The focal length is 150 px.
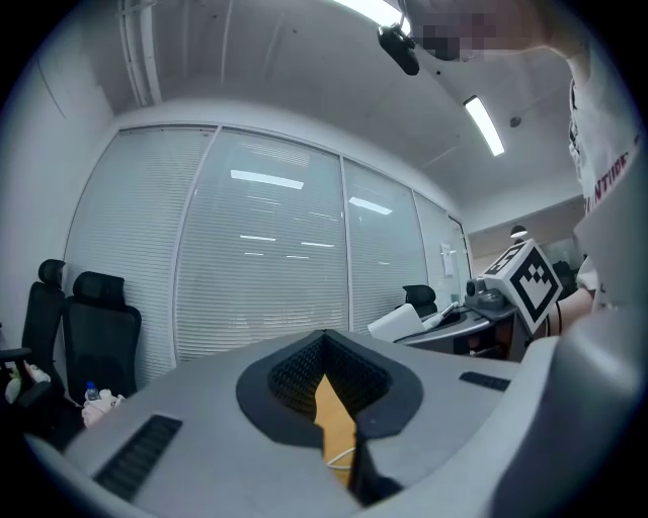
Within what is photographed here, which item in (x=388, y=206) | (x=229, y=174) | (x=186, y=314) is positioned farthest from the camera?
(x=388, y=206)

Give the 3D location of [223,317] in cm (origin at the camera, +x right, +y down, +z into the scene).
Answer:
(-52.5, 32.0, 68.7)

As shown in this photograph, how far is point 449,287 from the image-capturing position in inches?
65.09

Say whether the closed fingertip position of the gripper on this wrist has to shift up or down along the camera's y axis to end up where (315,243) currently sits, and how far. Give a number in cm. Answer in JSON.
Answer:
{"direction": "up", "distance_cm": 14.0}

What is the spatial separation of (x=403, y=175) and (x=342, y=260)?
154.8 cm

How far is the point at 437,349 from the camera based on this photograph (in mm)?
108

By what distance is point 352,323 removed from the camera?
968mm

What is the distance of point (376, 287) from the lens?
43.69 inches

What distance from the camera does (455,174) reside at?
227.8 centimetres

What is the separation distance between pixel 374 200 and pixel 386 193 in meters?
0.24

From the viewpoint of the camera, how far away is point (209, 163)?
0.79 meters

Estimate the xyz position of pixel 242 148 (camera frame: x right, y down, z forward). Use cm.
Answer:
(-59.2, -79.6, 90.2)

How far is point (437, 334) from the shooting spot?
0.383ft

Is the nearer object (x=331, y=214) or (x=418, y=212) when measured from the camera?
(x=331, y=214)

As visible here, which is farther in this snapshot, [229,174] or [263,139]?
[263,139]

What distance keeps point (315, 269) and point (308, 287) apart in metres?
0.12

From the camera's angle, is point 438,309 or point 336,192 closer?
point 336,192

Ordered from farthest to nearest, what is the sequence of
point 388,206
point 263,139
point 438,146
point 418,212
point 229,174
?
point 438,146 > point 418,212 > point 388,206 > point 263,139 > point 229,174

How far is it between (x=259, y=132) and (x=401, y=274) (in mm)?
1692

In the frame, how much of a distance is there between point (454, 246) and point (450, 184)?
1641 millimetres

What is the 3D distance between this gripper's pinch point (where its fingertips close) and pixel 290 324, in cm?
81.3

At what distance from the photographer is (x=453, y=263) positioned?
6.066ft

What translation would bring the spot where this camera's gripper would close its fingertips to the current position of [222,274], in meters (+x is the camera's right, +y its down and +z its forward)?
(-0.549, 0.044, 0.618)

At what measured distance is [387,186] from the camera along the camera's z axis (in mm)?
1469

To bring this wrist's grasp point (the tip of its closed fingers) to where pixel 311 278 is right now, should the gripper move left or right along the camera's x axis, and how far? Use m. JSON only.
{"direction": "left", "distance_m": 0.082}

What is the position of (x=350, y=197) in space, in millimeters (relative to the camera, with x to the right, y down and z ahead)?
(227, -486, 1198)

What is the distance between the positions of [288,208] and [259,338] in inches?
31.54
